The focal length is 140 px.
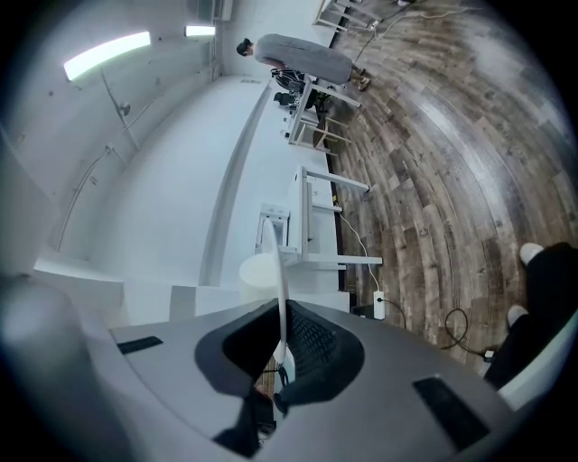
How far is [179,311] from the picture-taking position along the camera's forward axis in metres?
0.78

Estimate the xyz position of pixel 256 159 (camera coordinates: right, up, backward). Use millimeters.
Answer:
(-449, 983, -1715)

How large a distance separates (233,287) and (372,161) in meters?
1.89

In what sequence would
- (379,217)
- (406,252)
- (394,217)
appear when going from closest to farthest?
(406,252)
(394,217)
(379,217)

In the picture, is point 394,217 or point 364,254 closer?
point 394,217

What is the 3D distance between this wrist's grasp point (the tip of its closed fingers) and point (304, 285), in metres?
1.34

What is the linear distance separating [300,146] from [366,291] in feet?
7.24

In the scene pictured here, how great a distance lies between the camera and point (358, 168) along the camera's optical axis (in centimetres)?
143.3

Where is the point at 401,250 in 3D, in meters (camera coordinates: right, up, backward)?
(0.855, -0.148, -0.860)

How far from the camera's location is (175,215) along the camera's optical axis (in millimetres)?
1110

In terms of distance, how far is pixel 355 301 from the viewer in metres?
1.21

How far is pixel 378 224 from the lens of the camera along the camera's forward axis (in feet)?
3.64

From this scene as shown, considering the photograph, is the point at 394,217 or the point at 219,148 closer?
the point at 394,217

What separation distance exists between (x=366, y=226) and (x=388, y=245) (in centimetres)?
33.3

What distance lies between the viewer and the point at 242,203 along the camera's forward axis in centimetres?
147.5

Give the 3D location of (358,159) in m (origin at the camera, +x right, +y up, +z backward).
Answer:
(0.837, 0.869, -1.437)

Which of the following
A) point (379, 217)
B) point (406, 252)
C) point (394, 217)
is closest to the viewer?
point (406, 252)

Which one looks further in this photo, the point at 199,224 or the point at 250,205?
the point at 250,205

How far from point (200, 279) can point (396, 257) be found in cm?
163.1

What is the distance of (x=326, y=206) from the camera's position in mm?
1678

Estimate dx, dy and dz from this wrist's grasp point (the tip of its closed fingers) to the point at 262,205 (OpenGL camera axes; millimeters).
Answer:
(-217, 270, -1021)

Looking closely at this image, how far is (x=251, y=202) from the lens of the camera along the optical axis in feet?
4.93

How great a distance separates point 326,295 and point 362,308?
366 mm

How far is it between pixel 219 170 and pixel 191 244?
84.7 centimetres

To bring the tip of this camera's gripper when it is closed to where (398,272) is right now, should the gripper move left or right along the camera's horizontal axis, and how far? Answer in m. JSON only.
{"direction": "right", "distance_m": 0.843}

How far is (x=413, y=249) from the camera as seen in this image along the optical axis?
76.4 cm

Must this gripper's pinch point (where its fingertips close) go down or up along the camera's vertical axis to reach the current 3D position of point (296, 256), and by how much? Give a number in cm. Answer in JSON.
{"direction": "down", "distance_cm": 10.5}
